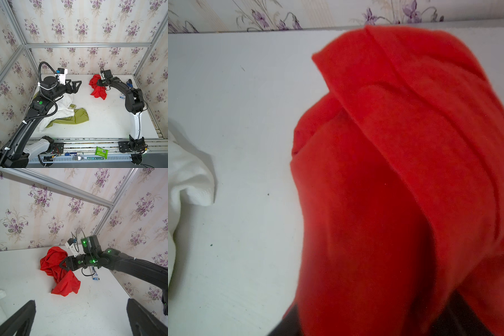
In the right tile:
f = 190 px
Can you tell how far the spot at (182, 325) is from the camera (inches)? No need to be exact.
About 11 inches.
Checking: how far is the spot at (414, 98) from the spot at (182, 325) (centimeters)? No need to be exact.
About 35 centimeters.
